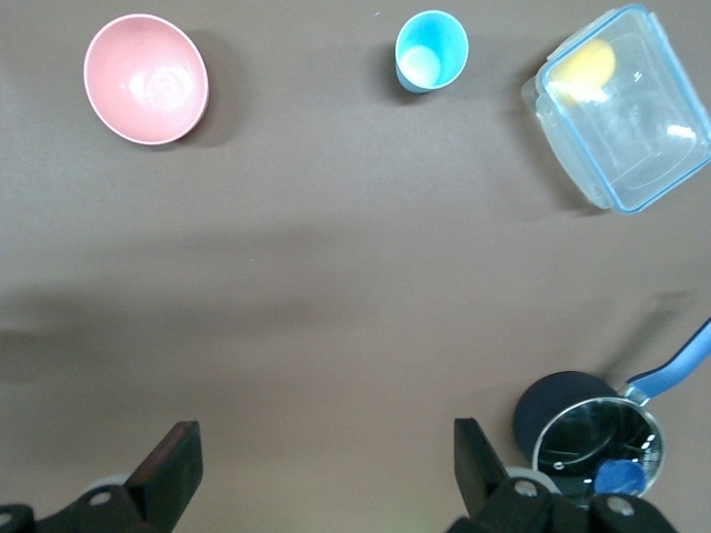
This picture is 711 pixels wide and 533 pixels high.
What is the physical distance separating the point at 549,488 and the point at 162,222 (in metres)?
0.552

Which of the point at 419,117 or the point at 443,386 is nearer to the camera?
the point at 419,117

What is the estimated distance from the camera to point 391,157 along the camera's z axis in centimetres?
54.4

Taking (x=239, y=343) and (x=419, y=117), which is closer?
(x=419, y=117)

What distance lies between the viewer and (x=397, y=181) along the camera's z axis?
55.1 cm

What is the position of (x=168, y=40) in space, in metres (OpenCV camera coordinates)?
(-0.215, -0.258, 0.483)

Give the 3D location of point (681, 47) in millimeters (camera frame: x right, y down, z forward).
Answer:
(397, -272, 524)

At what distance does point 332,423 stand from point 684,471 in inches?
21.36

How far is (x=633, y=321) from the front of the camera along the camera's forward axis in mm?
598

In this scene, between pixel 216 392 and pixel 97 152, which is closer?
pixel 97 152

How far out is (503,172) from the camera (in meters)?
0.552

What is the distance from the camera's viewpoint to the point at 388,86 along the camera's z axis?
0.526 meters

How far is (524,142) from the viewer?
0.545 metres

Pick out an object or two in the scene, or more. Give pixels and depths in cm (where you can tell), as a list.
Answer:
- pink bowl (146, 78): 50.4 cm
- clear lidded box (622, 106)
- black pot (589, 439): 59.3 cm

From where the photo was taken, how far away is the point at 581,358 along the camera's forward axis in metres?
0.608

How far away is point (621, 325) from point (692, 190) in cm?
20.1

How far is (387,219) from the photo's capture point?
561 mm

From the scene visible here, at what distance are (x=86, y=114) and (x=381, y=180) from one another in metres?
0.374
